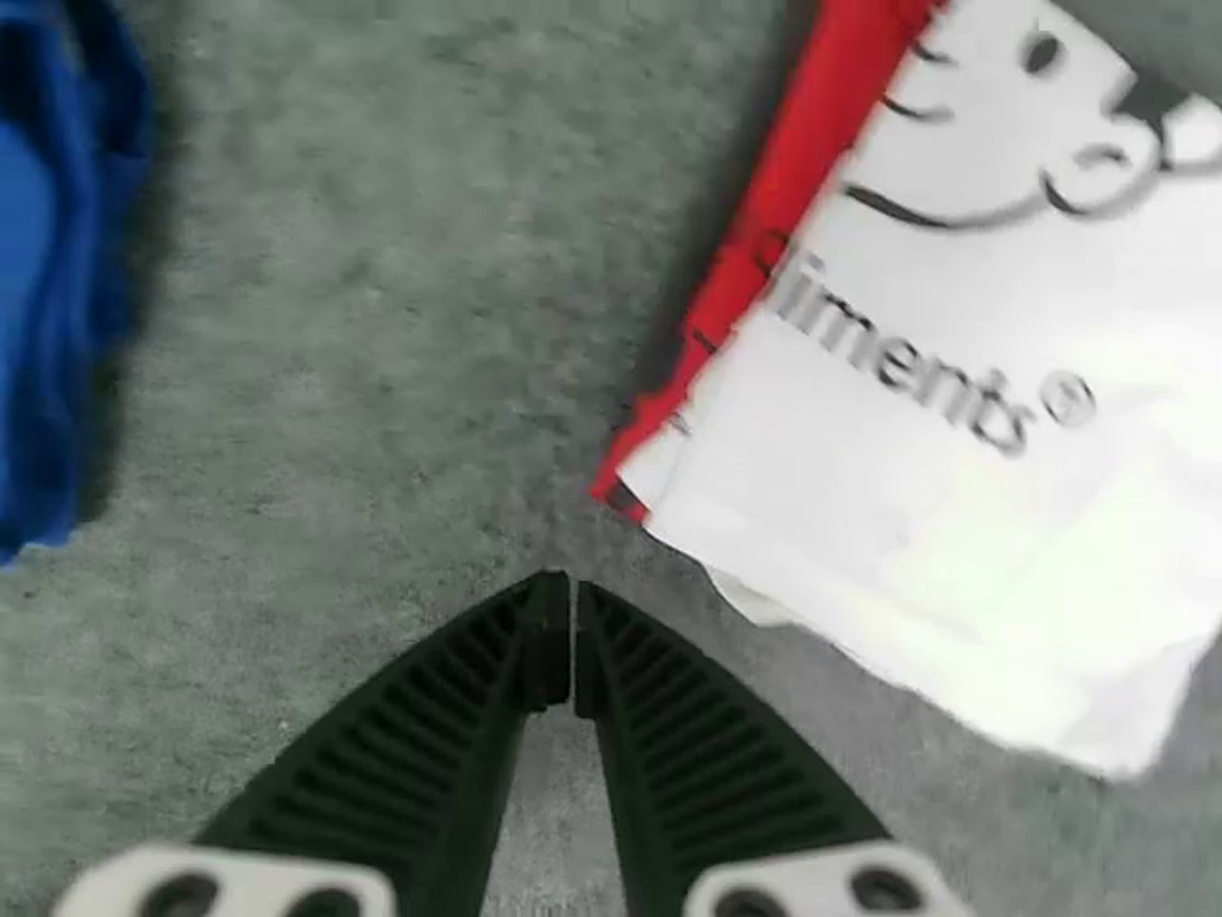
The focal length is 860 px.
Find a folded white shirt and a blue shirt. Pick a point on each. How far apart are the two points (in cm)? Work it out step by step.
Folded white shirt: at (936, 419), depth ≈ 22.3 cm
Blue shirt: at (48, 285), depth ≈ 22.1 cm
Difference in the image plane ≈ 23.1 cm
Depth difference = 22.3 - 22.1 = 0.2 cm
Total distance = √(difference in the image plane² + depth difference²) = √(23.1² + 0.2²) = 23.1 cm
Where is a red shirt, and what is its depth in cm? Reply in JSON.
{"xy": [764, 251], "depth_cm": 23.1}
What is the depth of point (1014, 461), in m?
0.22
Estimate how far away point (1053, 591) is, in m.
0.22
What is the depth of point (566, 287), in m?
0.26
